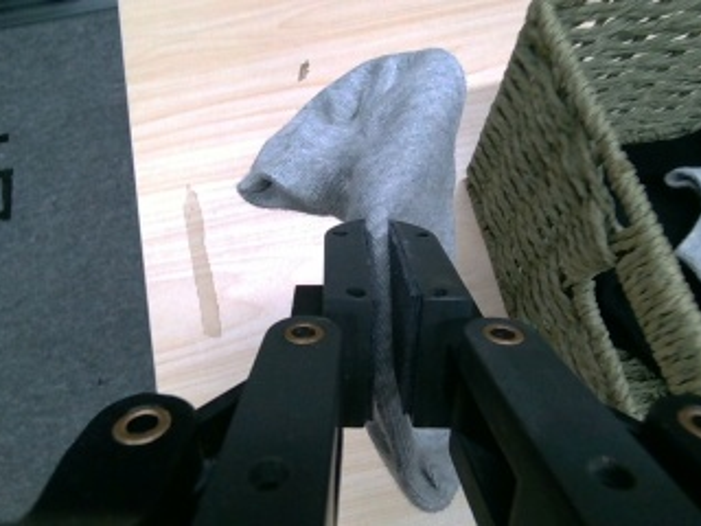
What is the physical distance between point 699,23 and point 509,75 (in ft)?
0.263

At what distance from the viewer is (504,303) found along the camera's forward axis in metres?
0.249

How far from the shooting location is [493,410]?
0.214ft

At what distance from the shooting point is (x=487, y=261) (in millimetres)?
256

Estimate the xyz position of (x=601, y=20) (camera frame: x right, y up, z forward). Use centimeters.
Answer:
(9.4, 9.1, 17.8)

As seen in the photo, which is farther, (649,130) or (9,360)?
(9,360)

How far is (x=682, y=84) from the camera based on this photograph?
0.231m

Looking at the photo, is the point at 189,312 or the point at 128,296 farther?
the point at 128,296

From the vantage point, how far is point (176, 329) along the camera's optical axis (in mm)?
246

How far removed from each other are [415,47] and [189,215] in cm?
17.7

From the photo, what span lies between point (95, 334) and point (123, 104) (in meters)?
0.512

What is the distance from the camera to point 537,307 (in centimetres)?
21.3

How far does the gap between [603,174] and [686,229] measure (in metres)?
0.114

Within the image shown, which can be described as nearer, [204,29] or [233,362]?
[233,362]

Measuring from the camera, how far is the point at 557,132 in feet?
0.547

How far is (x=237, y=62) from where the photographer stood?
30.2cm

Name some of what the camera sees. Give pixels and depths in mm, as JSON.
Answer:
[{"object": "table", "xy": [220, 99], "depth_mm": 292}, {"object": "soft grey cotton sock", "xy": [377, 136], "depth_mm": 132}, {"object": "woven basket", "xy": [559, 187], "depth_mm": 174}]

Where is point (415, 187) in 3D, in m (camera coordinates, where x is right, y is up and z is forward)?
(0.017, 0.020, 0.129)
